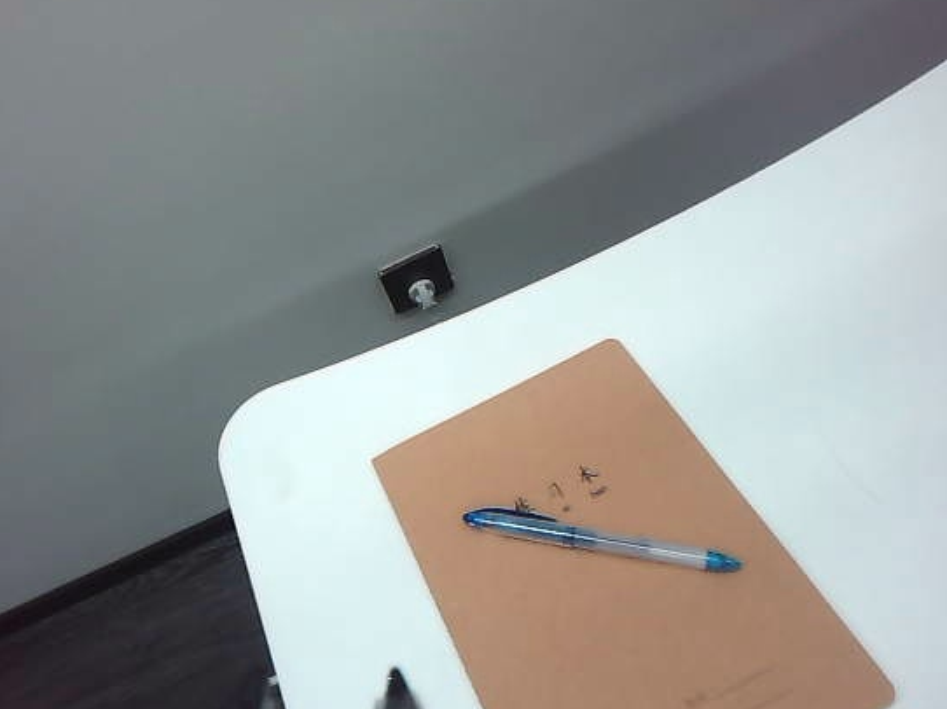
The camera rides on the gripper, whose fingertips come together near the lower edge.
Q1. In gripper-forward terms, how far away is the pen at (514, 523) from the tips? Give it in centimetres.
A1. 30.1 centimetres more.

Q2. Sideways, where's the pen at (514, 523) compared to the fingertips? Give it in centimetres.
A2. For the pen at (514, 523): 7.2 centimetres right.

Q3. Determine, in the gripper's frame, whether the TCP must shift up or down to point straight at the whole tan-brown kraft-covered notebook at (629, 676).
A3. It's down.

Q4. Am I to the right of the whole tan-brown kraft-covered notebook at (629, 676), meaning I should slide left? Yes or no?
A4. no

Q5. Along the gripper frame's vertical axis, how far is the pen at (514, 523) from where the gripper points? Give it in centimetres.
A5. The gripper should go 21.8 centimetres down.

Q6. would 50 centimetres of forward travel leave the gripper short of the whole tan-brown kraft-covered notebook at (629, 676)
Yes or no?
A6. no

